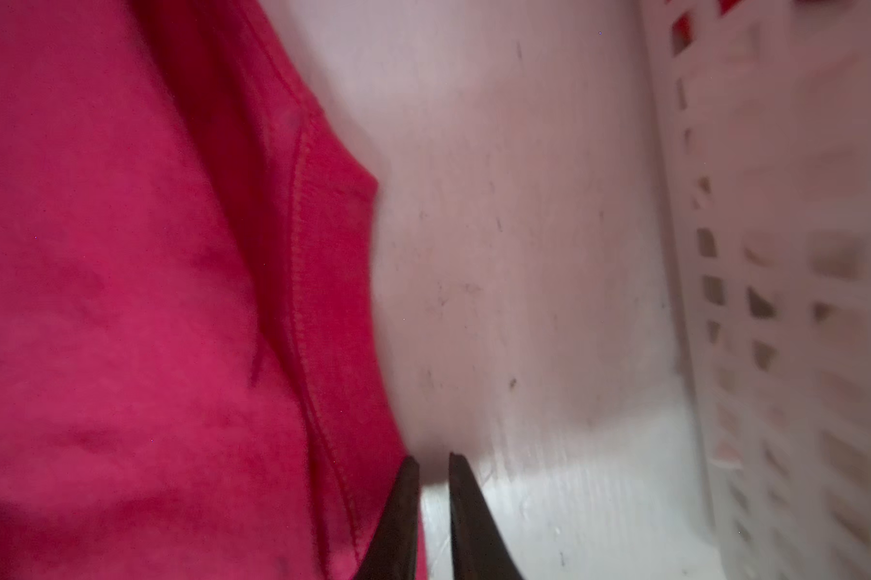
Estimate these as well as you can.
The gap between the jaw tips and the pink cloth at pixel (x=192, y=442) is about 6.3 centimeters.
